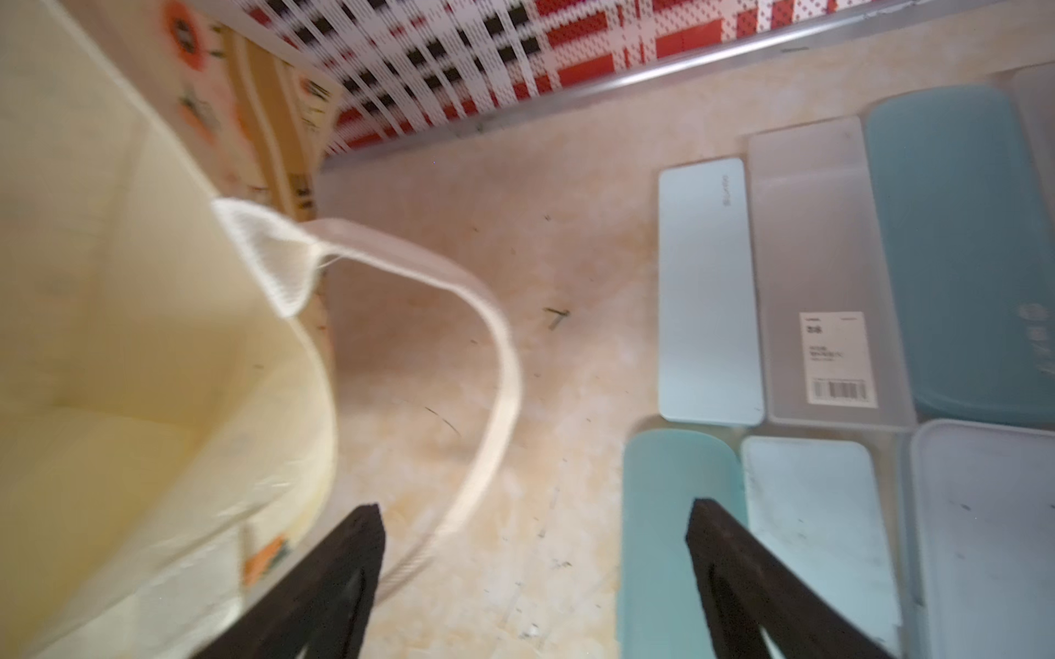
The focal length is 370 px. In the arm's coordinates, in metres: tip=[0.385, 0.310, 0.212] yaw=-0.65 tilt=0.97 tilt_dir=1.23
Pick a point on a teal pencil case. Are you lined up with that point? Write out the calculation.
Teal pencil case: at (673, 542)
Spot straight below the gripper: (646, 523)
Offset right in the picture ≈ 0.016 m
Offset up in the picture ≈ -0.010 m
Picture right, in the arm's axes = (cos(yaw), sin(yaw)) = (cos(-0.65), sin(-0.65)) = (0.796, -0.605)
Picture up, in the arm's axes = (-sin(yaw), cos(yaw)) = (0.605, 0.796)
Move = offset right * picture right + offset up * picture up = 0.016 * (0.796, -0.605) + (-0.010) * (0.605, 0.796) = (0.007, -0.018) m
Goal = tip + move = (0.385, 0.310) + (0.007, -0.018) = (0.392, 0.292) m
Length of the move = sqrt(0.007^2 + (-0.018)^2) = 0.019 m
Lined up (within 0.02 m)? 0.019 < 0.02, so yes
